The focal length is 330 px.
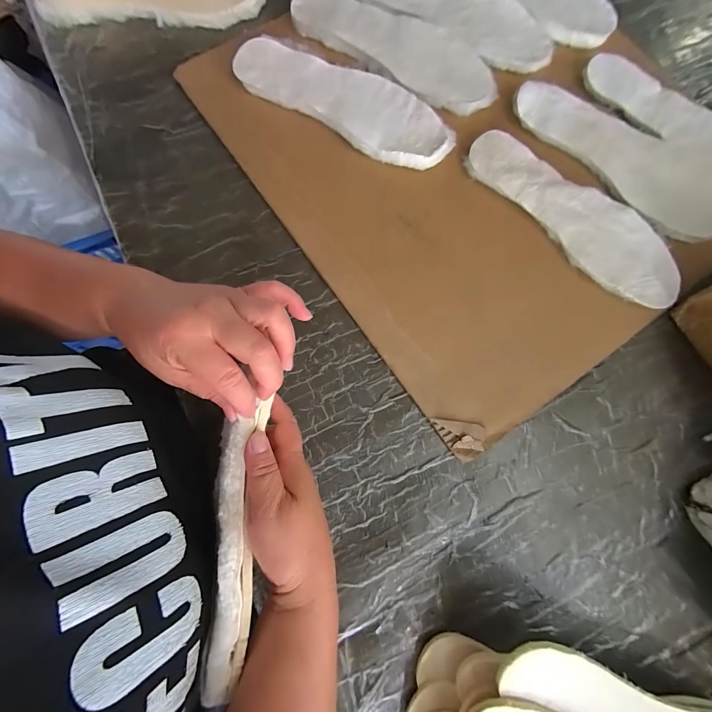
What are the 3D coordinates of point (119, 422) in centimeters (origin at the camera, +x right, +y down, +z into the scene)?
(-15.5, 4.4, 21.8)

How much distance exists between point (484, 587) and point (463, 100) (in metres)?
0.541

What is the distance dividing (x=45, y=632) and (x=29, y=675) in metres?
0.014

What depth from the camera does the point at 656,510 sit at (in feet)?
1.103

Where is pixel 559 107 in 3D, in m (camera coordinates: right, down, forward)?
(0.248, -0.303, 0.405)

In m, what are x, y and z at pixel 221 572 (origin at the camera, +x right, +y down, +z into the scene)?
(-0.089, 0.143, 0.219)

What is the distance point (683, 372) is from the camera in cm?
36.7

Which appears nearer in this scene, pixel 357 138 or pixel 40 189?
pixel 357 138

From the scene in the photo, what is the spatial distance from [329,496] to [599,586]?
0.897ft

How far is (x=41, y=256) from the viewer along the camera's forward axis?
26.6cm

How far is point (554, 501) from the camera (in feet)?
1.109

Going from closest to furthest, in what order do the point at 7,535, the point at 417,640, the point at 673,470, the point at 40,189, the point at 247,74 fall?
the point at 7,535 < the point at 417,640 < the point at 673,470 < the point at 247,74 < the point at 40,189

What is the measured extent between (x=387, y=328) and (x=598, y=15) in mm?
501

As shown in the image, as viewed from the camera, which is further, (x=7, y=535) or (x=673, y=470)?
(x=673, y=470)

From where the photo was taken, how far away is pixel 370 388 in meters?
0.359

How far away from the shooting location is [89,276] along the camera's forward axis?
258 mm

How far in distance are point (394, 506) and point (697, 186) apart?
518 millimetres

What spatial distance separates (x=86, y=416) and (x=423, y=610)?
0.324 m

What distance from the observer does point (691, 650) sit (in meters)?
0.307

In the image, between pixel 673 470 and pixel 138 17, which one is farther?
pixel 138 17

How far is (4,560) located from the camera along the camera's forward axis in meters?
0.151

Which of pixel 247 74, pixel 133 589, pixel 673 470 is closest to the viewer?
pixel 133 589

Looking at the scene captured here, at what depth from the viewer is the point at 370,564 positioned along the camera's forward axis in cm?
31.5
